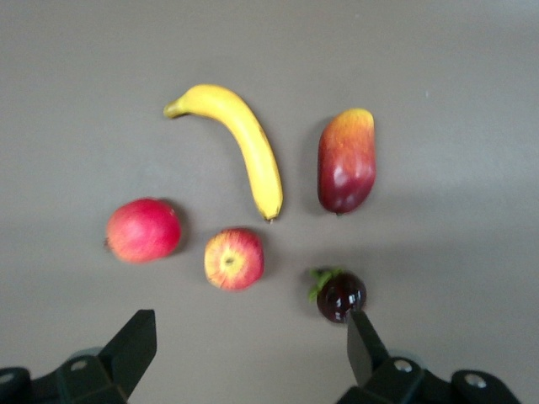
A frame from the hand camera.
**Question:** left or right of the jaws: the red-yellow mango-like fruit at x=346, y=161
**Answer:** Measured against the claw, the red-yellow mango-like fruit at x=346, y=161 lies right.

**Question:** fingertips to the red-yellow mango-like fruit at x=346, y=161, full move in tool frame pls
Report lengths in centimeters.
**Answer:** The hand-frame displacement from the fingertips to the red-yellow mango-like fruit at x=346, y=161 is 9.0 centimeters right, 9.3 centimeters up and 19.7 centimeters forward.

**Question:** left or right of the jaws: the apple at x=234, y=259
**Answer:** Measured against the claw, the apple at x=234, y=259 lies left.

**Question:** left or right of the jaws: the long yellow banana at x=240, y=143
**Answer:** Measured against the claw, the long yellow banana at x=240, y=143 lies left.

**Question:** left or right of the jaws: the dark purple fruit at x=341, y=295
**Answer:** Measured against the claw, the dark purple fruit at x=341, y=295 lies right.

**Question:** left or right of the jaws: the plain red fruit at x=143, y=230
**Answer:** Measured against the claw, the plain red fruit at x=143, y=230 lies left.

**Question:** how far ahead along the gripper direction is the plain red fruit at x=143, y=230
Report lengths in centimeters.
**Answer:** In the gripper's forward direction, the gap from the tips to the plain red fruit at x=143, y=230 measures 18.8 centimeters.

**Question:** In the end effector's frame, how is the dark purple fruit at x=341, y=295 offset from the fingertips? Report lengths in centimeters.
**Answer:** The hand-frame displacement from the fingertips to the dark purple fruit at x=341, y=295 is 8.7 centimeters right, 5.4 centimeters down and 19.4 centimeters forward.

